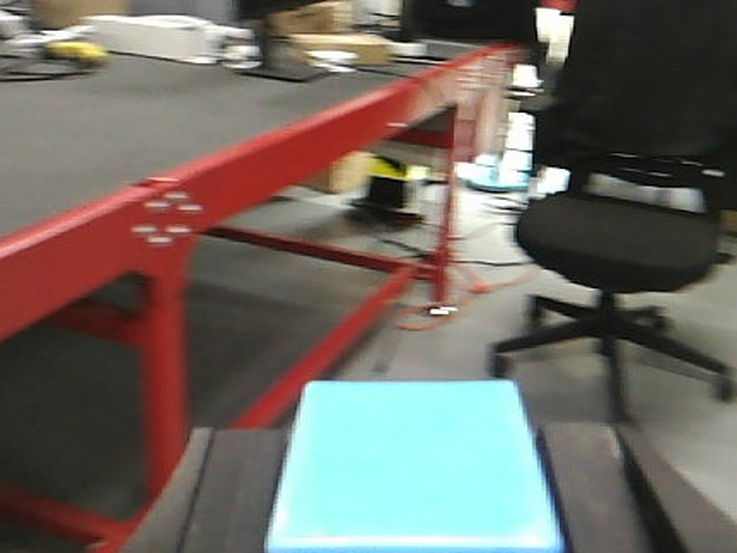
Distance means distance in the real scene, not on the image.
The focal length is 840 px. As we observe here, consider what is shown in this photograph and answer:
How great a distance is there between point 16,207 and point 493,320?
167.5cm

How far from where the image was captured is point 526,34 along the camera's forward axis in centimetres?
256.2

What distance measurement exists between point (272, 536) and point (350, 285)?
2578 millimetres

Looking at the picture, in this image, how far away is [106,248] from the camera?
992 millimetres

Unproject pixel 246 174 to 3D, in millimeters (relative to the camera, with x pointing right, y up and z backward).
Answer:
(-184, 154, -1290)

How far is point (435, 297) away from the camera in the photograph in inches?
101.01

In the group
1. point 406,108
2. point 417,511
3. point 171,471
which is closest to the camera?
point 417,511

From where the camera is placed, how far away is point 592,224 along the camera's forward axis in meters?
2.015

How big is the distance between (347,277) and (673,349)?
103.1 cm

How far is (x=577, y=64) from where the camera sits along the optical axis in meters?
2.158

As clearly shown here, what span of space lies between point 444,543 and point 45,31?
241.1 centimetres

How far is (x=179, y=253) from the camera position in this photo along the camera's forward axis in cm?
110.9

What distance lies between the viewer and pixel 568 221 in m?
2.034

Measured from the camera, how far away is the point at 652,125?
2106mm

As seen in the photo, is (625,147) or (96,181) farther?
(625,147)

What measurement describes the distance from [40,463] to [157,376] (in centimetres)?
75.7

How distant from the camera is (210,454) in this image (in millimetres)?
102

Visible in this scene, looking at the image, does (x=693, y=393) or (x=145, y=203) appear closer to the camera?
(x=145, y=203)

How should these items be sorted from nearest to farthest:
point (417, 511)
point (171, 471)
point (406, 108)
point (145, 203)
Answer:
point (417, 511) → point (145, 203) → point (171, 471) → point (406, 108)

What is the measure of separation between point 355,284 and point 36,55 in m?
1.128

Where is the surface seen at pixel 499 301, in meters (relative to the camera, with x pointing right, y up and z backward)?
(0.402, -0.077, -2.588)

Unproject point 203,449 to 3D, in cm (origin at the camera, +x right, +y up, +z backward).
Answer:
(-2.0, -2.1, -10.3)

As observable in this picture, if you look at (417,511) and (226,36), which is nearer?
(417,511)
